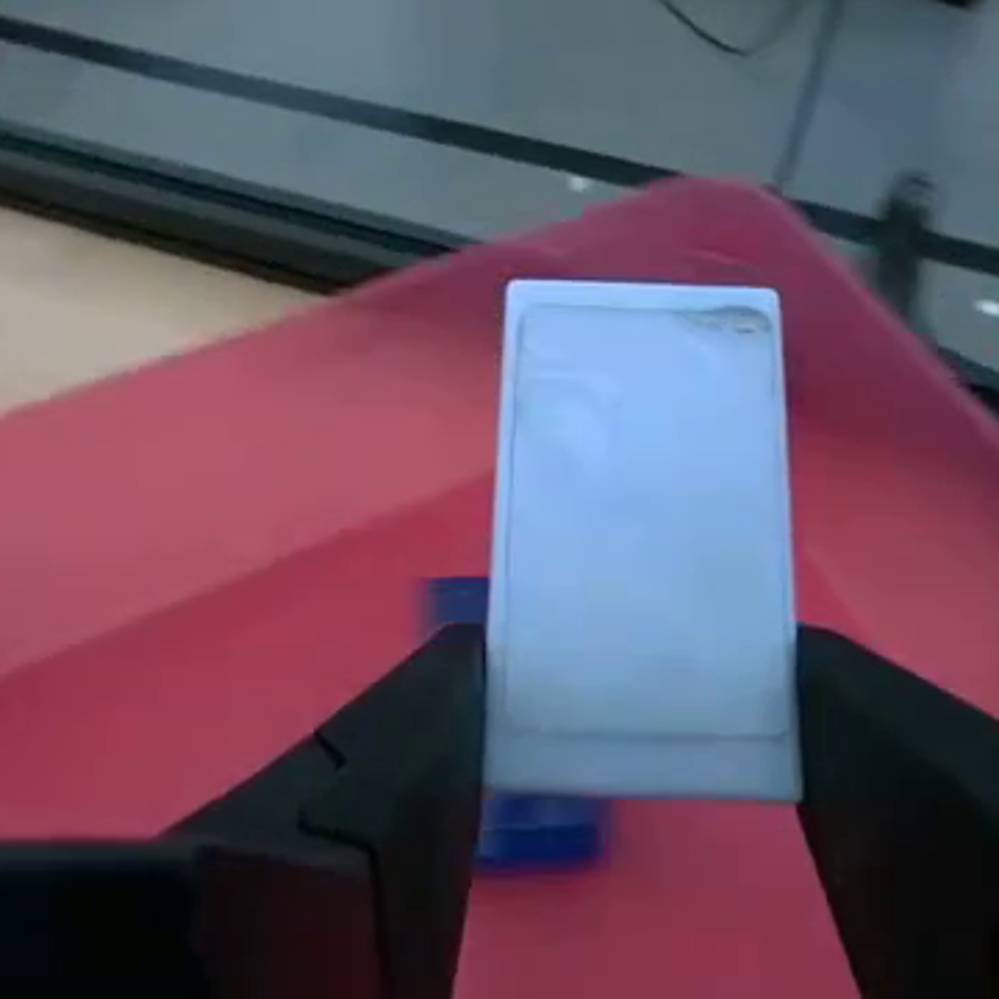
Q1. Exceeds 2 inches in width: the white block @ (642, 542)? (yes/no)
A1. No.

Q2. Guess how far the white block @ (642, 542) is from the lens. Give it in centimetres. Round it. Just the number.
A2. 10

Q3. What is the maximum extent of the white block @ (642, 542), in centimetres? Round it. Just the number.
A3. 6

